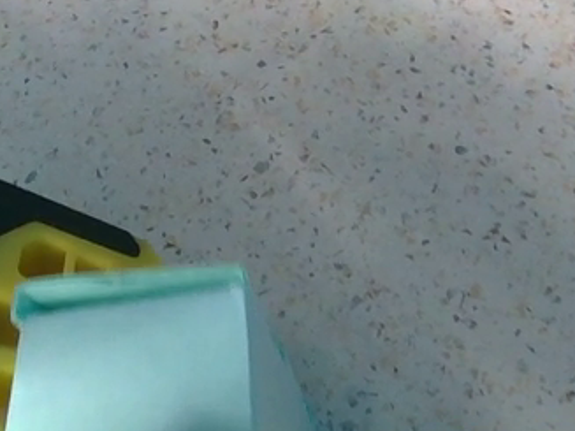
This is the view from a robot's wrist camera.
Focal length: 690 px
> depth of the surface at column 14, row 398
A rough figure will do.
11 cm.
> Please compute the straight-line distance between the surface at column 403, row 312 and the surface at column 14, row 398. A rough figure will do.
12 cm.
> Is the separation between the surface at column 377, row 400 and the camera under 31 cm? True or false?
True.
